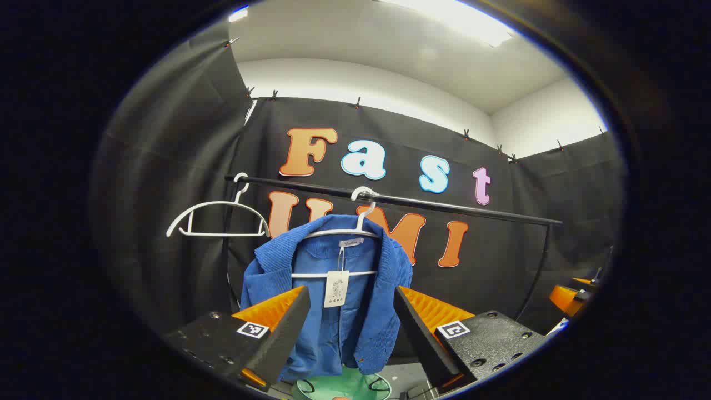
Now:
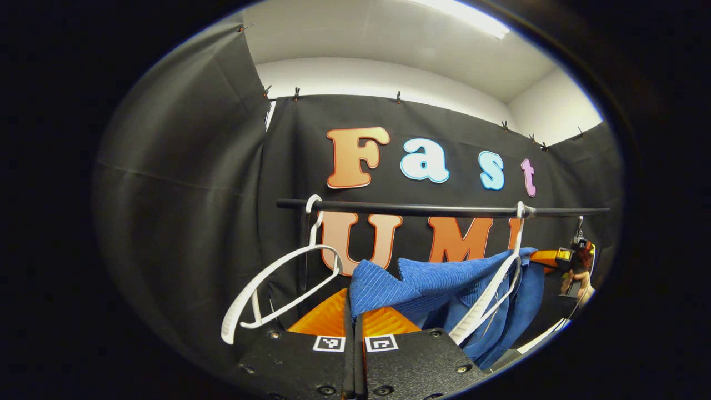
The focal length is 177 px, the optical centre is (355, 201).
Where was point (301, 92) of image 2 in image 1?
[278, 94]
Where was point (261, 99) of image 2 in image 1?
[244, 99]
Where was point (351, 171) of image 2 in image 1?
[299, 163]
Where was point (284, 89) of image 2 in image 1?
[268, 89]
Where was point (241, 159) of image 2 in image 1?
[219, 147]
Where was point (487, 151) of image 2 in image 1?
[433, 156]
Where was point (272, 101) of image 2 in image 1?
[254, 100]
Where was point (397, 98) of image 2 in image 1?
[357, 103]
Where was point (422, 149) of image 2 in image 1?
[364, 149]
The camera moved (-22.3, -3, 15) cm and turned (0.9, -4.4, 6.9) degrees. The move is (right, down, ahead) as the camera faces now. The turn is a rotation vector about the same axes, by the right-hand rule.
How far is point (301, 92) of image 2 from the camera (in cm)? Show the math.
Match in image 1: (278, 94)
Lens distortion: too large to triangulate
Depth by eye ≈ 83.7 cm
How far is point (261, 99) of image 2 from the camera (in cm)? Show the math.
Match in image 1: (244, 99)
Lens distortion: too large to triangulate
Depth by eye ≈ 68.7 cm
